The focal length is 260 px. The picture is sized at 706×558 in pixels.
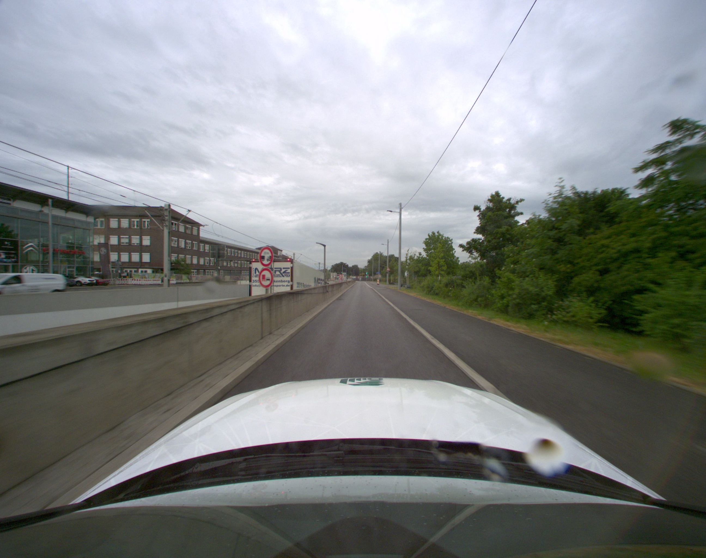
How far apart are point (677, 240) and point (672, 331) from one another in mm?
3845

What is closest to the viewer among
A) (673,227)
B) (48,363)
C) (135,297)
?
(48,363)

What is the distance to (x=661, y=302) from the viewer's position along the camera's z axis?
214 inches

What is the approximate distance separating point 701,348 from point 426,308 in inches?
343

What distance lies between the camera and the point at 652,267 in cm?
705

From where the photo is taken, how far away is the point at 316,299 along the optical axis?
44.4 ft

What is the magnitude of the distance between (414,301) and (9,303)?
16848 millimetres

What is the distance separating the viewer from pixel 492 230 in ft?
64.0

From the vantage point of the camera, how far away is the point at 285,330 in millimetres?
7191

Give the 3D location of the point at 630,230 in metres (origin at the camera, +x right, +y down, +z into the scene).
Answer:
(9.02, -1.55, 8.75)

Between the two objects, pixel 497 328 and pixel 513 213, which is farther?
pixel 513 213

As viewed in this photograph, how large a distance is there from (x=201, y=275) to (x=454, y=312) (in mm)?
72496

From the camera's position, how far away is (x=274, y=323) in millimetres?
7151

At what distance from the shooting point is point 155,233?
2369 inches

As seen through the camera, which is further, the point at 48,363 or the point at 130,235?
the point at 130,235

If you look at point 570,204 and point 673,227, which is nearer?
point 673,227

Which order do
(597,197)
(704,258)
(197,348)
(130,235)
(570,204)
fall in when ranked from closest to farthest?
(197,348)
(704,258)
(570,204)
(597,197)
(130,235)

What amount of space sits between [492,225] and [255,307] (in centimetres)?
1877

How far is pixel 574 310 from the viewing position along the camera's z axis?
25.0ft

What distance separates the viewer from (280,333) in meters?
6.89

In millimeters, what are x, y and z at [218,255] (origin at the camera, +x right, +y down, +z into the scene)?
(-28625, -4528, 54321)

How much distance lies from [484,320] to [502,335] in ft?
7.95

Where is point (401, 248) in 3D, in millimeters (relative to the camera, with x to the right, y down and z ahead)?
(5546, -3597, 33767)
